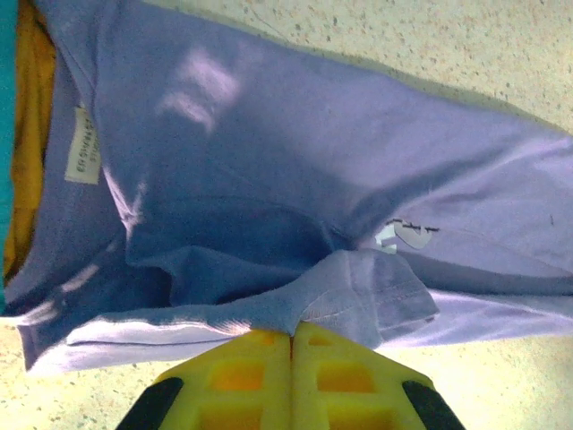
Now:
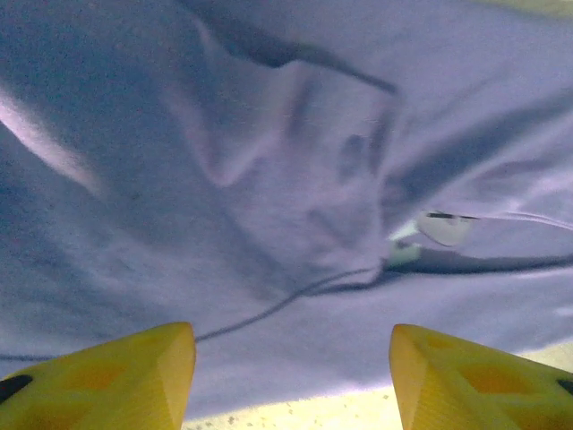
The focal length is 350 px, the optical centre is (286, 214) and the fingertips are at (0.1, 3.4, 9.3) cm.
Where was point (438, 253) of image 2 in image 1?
[410, 254]
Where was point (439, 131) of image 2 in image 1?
[410, 169]
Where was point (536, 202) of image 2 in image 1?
[476, 222]
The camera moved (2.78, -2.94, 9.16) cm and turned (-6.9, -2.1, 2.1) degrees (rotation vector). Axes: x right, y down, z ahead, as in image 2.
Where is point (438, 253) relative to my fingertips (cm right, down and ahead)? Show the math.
In image 1: (410, 254)
Lens distortion: small
With the camera's turn undone = (410, 254) rotated by (6.9, 2.1, -2.1) degrees = (425, 207)
Parallax in y = 207 - 253 = -46 px
Pixels from centre = 207 - 214 = -7 px
Depth = (focal length · move down - pixels from centre · move ahead) / parallax = (350 · (-2.94) - (-7) · 9.16) / (-46) = (-1029 - (-64.12)) / (-46) = -964.88 / (-46) = 21.0 cm
Right of the camera = (x - centre x) · depth / focal length = (438 - 286) · 21.0 / 350 = 9.1 cm
Down from the camera = (y - centre y) · depth / focal length = (253 - 214) · 21.0 / 350 = 2.3 cm
Offset = (right, down, depth) - fingertips = (9.1, 2.3, 21.0) - (0.1, 3.4, 9.3) = (9.0, -1.1, 11.7) cm
Is that point where the fingertips would close? no
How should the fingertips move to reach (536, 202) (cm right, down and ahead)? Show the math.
In image 1: (476, 222)
Lens distortion: small
With the camera's turn undone = (476, 222) rotated by (6.9, 2.1, -2.1) degrees = (494, 172)
Parallax in x = 494 - 536 = -42 px
Pixels from centre = 494 - 286 = 208 px
Depth = (focal length · move right - pixels from centre · move ahead) / parallax = (350 · 2.78 - 208 · 9.16) / (-42) = (973 - 1905.28) / (-42) = -932.28 / (-42) = 22.2 cm
Right of the camera ≈ 16.1 cm
Down from the camera ≈ -0.8 cm
Offset = (right, down, depth) - fingertips = (16.1, -0.8, 22.2) - (0.1, 3.4, 9.3) = (16.0, -4.2, 12.9) cm
Is that point where the fingertips would close? no
